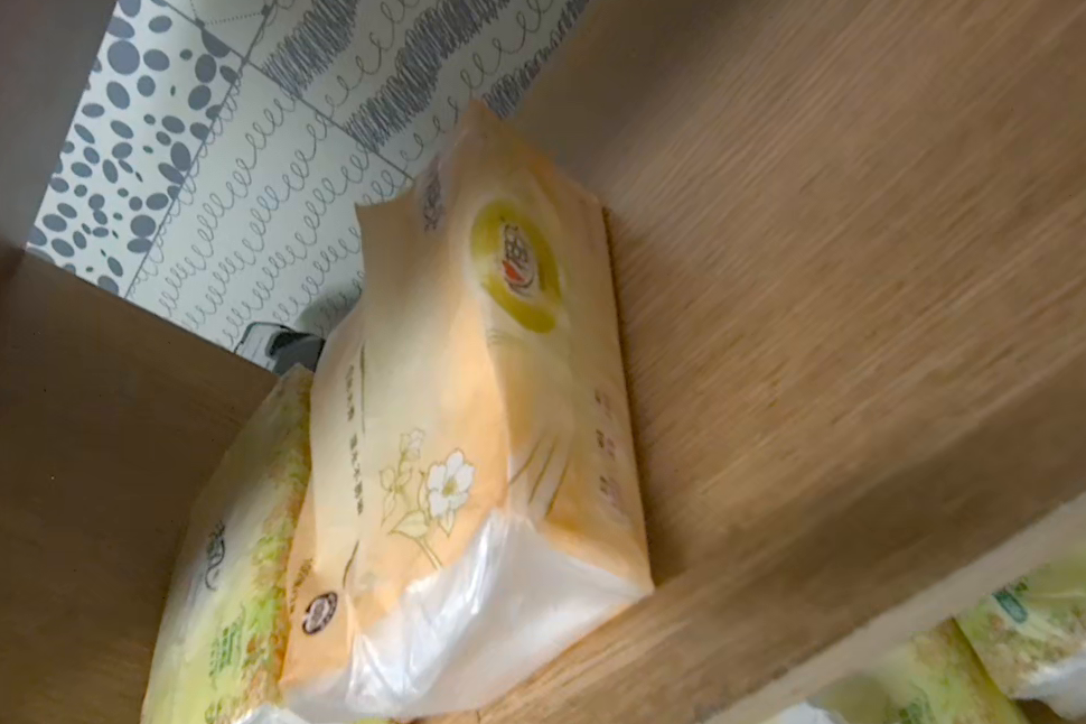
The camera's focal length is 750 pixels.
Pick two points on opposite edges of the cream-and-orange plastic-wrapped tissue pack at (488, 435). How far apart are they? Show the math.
Physical span ≈ 13.2 cm
Edges: (458, 709), (522, 143)
Span in pixels = √((522 - 458)² + (709 - 143)²) = 570 px
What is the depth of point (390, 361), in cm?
18.3
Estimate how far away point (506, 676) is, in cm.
16.9
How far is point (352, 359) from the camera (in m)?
0.203
